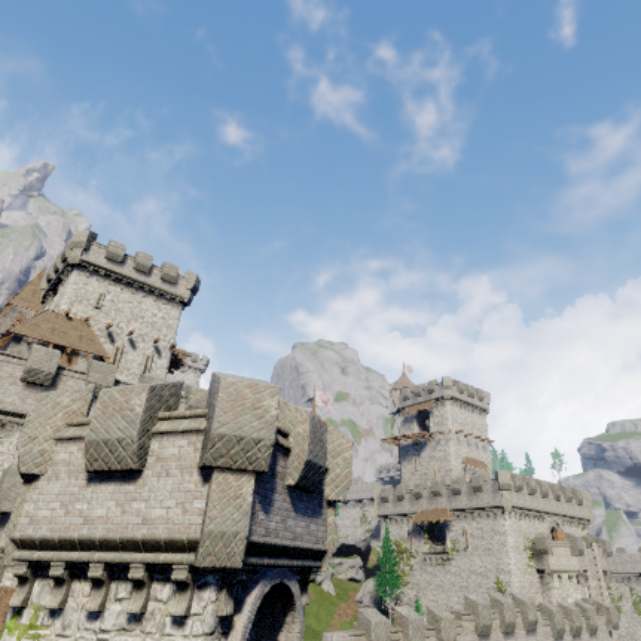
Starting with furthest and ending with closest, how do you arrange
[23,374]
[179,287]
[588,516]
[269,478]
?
[588,516]
[179,287]
[23,374]
[269,478]

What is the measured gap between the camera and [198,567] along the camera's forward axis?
31.5 ft

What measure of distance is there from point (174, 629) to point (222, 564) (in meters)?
1.45

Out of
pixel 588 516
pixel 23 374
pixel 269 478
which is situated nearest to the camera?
pixel 269 478

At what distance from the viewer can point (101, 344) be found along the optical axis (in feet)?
132

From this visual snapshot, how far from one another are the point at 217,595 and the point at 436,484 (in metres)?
54.8

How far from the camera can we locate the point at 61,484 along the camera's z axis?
458 inches

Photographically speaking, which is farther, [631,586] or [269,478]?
[631,586]

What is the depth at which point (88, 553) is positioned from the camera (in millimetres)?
10672

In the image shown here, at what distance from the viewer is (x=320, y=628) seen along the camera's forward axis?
56.6 meters

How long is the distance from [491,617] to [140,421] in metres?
32.6

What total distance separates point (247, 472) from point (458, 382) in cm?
6580

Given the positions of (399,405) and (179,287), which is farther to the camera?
(399,405)

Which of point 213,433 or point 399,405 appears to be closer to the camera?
point 213,433

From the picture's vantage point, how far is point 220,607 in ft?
32.4

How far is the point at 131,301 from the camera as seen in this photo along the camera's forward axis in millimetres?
44640

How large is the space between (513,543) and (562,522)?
1217cm

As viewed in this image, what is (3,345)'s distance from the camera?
38700 mm

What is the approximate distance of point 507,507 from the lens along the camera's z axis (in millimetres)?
52430

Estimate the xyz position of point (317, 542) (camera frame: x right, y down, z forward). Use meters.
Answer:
(-0.01, 6.02, 13.53)

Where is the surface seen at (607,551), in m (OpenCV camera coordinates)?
(33.46, 26.72, 54.91)

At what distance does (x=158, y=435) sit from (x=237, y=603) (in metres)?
3.88

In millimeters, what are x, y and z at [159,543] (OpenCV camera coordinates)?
(-3129, 4399, 10094)
